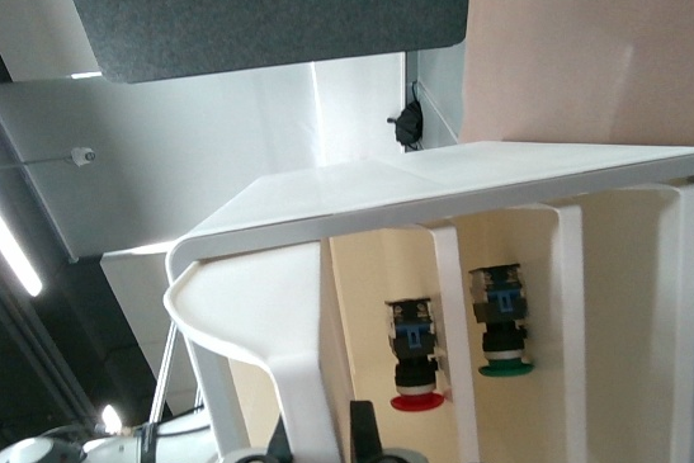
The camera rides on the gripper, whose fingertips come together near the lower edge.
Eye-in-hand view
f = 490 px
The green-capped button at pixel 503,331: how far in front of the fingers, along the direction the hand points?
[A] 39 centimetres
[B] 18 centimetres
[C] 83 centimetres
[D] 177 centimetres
[B] 18 centimetres
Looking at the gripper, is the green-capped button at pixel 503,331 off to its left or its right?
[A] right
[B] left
[A] right
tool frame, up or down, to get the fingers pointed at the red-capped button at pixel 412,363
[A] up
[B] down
[B] down
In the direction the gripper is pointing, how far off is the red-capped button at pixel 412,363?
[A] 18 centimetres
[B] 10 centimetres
[A] 18 centimetres
